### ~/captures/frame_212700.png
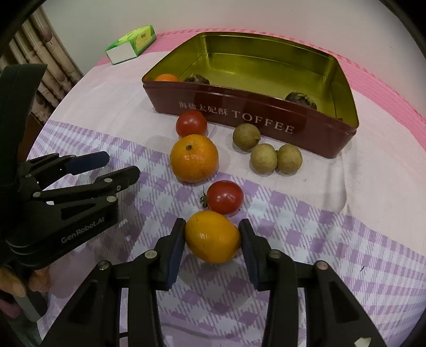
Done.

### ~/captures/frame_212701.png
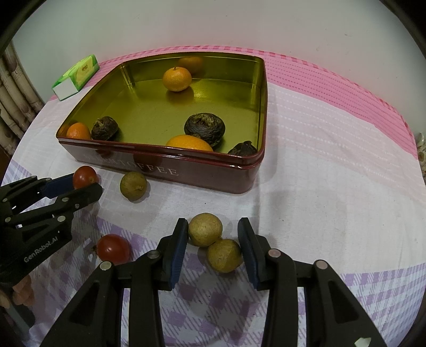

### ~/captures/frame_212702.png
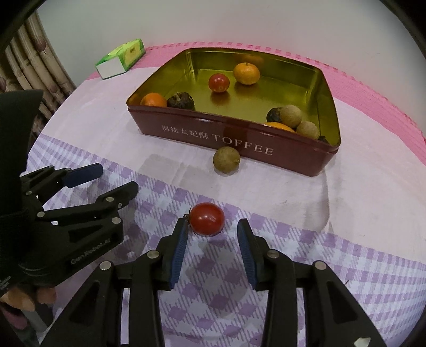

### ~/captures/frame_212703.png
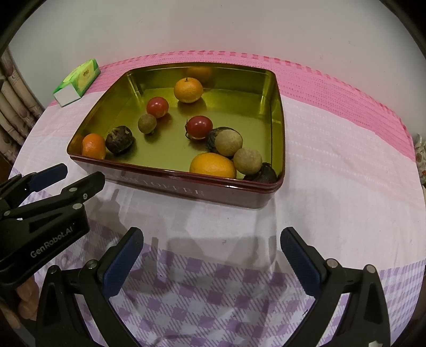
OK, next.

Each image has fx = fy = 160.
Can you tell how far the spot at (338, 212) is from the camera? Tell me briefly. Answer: About 142 mm.
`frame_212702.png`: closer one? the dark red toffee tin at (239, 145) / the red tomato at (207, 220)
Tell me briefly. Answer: Going with the red tomato.
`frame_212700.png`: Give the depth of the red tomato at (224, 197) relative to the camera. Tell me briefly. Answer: 119 mm from the camera.
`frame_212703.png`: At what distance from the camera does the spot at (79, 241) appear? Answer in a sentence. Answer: It's about 141 mm away.
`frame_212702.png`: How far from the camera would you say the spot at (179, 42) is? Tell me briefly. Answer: Roughly 357 mm from the viewpoint.
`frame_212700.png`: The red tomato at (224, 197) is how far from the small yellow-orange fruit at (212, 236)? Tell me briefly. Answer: Roughly 32 mm.
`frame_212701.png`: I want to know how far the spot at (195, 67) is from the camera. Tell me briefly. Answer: Close to 203 mm.
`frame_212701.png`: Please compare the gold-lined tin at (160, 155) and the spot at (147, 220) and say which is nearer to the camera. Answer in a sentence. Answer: The gold-lined tin at (160, 155) is closer.
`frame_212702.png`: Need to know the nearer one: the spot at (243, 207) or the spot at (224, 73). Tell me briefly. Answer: Closer: the spot at (243, 207)
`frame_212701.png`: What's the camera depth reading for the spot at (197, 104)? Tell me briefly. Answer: Depth: 193 mm.
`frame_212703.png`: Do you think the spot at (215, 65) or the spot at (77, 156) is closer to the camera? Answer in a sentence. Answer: The spot at (77, 156) is closest.
